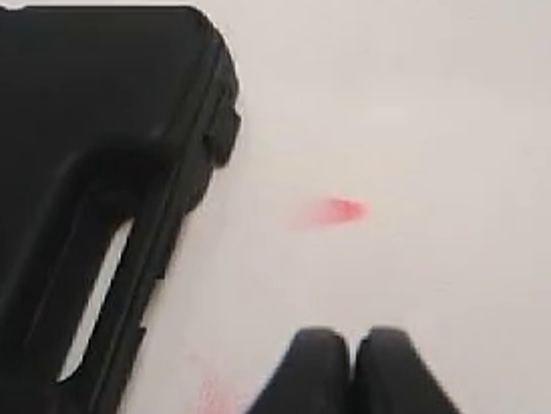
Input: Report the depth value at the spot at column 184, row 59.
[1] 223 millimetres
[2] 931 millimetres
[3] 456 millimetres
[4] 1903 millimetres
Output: 3
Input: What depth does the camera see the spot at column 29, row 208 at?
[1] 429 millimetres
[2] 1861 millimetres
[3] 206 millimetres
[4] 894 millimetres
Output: 1
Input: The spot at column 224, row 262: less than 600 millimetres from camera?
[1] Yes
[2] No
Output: 1
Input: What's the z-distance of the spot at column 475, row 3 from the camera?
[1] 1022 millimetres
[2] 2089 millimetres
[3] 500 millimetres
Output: 3
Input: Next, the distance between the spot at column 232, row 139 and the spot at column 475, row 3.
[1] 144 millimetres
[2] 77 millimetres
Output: 1
